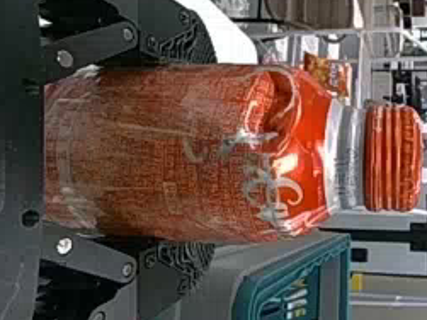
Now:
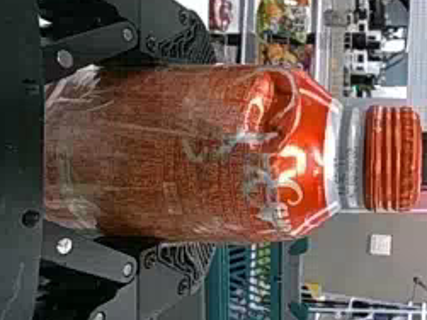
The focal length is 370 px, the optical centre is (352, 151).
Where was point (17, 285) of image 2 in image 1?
on the gripper
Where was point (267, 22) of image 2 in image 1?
hidden
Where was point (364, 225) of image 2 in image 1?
out of view
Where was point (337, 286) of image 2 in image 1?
out of view
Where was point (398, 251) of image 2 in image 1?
out of view
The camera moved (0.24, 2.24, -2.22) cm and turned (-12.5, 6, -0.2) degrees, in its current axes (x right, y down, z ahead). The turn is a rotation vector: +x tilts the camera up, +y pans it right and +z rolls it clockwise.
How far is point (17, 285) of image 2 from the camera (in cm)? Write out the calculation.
Match in image 1: it moves with the camera, so can't triangulate
Depth by eye ≈ 8.5 cm
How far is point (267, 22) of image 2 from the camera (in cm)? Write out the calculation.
Match in image 1: hidden, so can't triangulate
Depth by eye ≈ 149.8 cm
